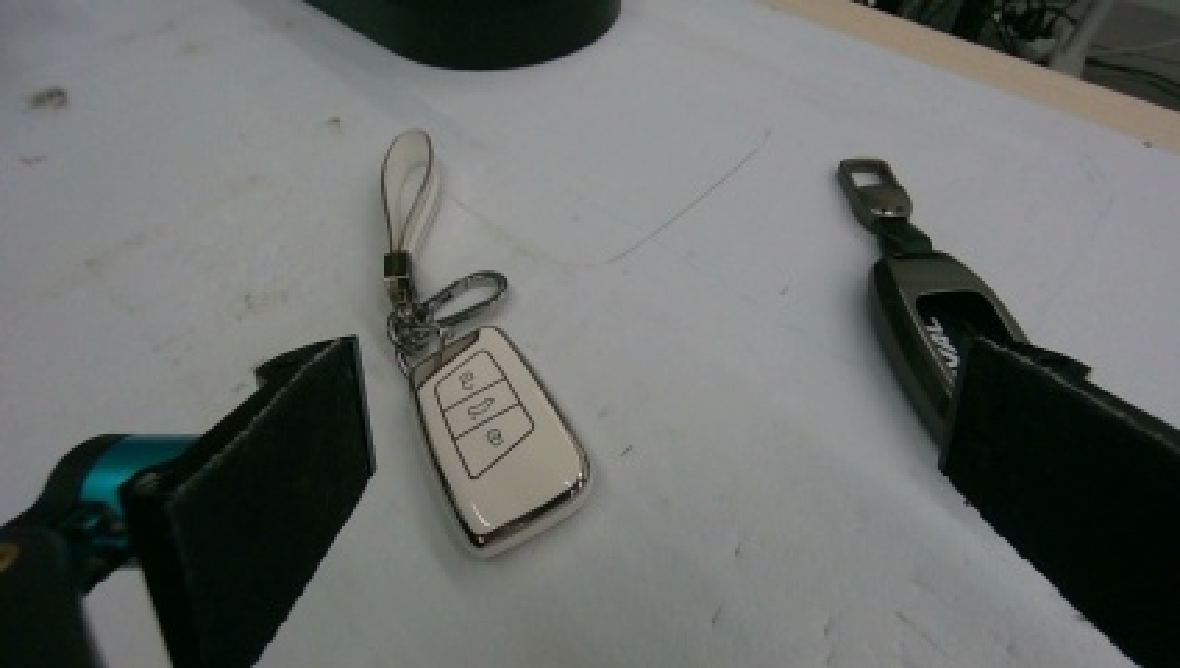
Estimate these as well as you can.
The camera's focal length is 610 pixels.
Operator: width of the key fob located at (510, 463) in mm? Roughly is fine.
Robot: 37 mm
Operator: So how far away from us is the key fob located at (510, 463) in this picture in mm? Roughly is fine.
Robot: 166 mm
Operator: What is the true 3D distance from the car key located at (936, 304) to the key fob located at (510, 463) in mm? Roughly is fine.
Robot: 148 mm
